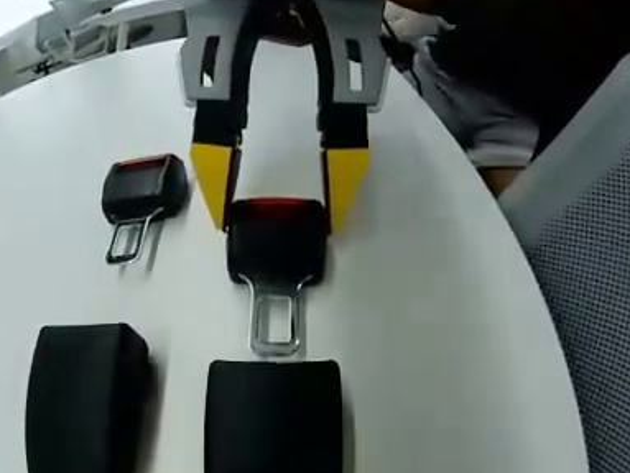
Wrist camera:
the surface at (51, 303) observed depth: 6.3 inches.
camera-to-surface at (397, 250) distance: 8.1 inches.
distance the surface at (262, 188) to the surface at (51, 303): 6.1 inches.
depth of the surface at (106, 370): 4.4 inches.
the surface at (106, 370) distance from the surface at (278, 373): 2.7 inches.
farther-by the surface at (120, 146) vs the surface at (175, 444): 5.9 inches.
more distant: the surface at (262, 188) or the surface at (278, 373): The surface at (262, 188).
